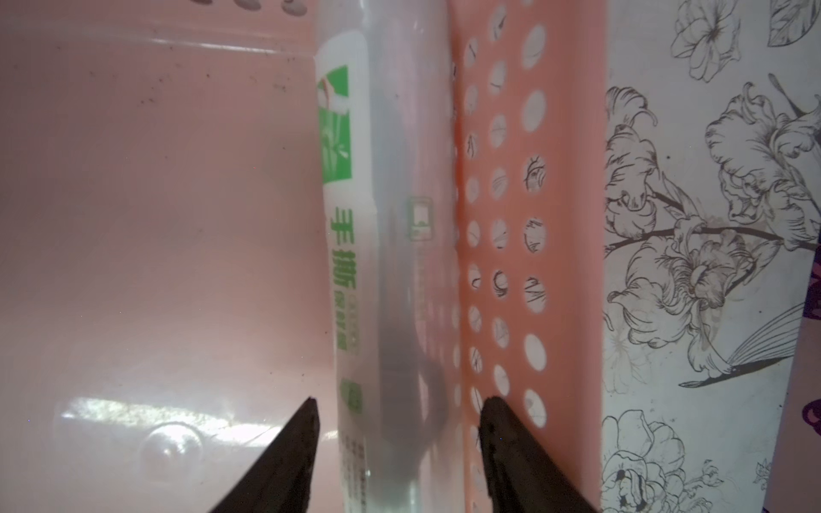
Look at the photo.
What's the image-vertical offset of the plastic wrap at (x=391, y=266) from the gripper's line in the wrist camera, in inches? About 1.8 inches up.
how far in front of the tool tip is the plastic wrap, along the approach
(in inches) Still 0.5 inches.
